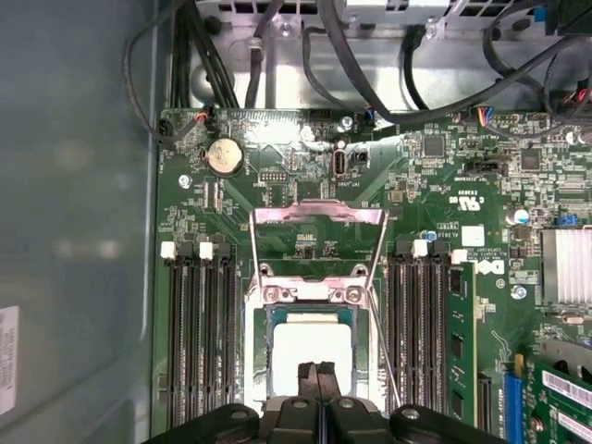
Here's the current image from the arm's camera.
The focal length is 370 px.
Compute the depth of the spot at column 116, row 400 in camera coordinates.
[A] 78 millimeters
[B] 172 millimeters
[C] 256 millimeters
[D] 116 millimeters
[B]
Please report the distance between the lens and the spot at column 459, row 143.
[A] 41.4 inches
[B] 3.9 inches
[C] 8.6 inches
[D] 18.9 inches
[C]
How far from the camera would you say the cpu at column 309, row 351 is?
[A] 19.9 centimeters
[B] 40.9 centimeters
[A]
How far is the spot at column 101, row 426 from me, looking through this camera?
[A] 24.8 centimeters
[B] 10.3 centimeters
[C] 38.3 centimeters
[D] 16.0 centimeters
[D]
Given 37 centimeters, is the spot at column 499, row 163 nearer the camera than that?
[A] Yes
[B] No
[A]
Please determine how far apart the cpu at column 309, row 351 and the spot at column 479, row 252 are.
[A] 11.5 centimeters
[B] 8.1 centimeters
[A]
